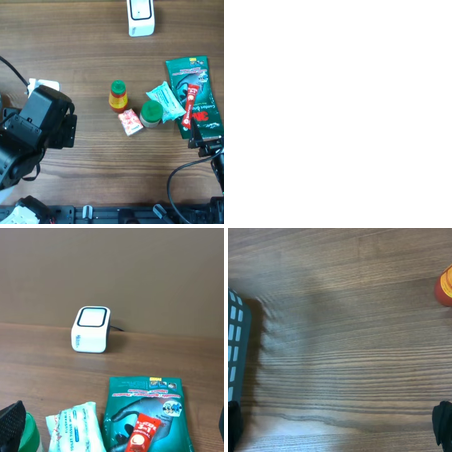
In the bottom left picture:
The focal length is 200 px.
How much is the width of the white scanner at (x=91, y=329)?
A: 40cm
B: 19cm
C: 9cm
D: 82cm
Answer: C: 9cm
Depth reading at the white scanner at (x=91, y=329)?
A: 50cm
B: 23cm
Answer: A: 50cm
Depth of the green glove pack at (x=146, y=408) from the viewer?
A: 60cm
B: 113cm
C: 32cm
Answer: C: 32cm
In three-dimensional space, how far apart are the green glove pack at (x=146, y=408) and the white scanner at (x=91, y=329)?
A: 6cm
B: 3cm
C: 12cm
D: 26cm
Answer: D: 26cm
